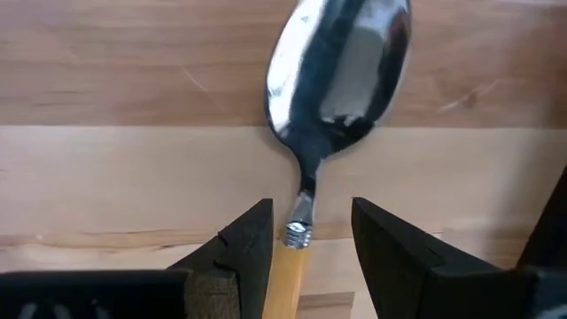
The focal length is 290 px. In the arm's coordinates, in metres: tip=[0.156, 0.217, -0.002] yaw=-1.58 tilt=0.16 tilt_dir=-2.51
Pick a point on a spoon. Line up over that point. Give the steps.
Spoon: pixel (341, 66)
Going straight down, the gripper lands at: (311, 192)
Offset right in the picture ~ 0.008 m
Offset up in the picture ~ 0.051 m
Picture right, in the arm's axes = (cos(yaw), sin(yaw)) = (cos(-1.58), sin(-1.58)) = (-0.009, -1.000)
Picture up, in the arm's axes = (-sin(yaw), cos(yaw)) = (1.000, -0.009)
Move = offset right * picture right + offset up * picture up = 0.008 * (-0.009, -1.000) + 0.051 * (1.000, -0.009) = (0.051, -0.008) m
New position = tip + move = (0.156, 0.217) + (0.051, -0.008) = (0.207, 0.209) m
Distance to move = sqrt(0.051**2 + (-0.008)**2) = 0.052 m
Lined up already (within 0.02 m)? 0.052 >= 0.02, so no
